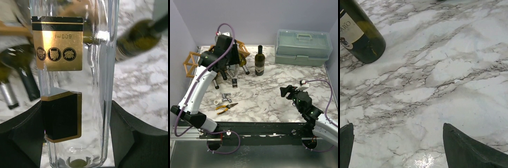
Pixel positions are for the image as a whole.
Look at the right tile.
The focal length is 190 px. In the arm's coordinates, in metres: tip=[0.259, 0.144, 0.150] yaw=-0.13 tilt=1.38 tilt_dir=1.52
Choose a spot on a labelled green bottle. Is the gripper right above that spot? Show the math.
Labelled green bottle: at (346, 27)
Spot straight below the gripper: (441, 160)
Offset right in the image ≈ -0.112 m
Offset up in the image ≈ 0.209 m
Image right, in the arm's axes = (cos(yaw), sin(yaw)) = (cos(-0.13), sin(-0.13)) = (0.992, -0.130)
Image up, in the arm's axes = (-sin(yaw), cos(yaw)) = (0.130, 0.992)
Move = offset right × image right + offset up × image up = -0.112 × (0.992, -0.130) + 0.209 × (0.130, 0.992) = (-0.084, 0.222) m
Target = tip + move = (0.259, 0.144) + (-0.084, 0.222) = (0.175, 0.366) m
Length of the move = √((-0.084)² + 0.222²) = 0.237 m
Lined up (within 0.02 m)? 0.237 ≥ 0.02, so no
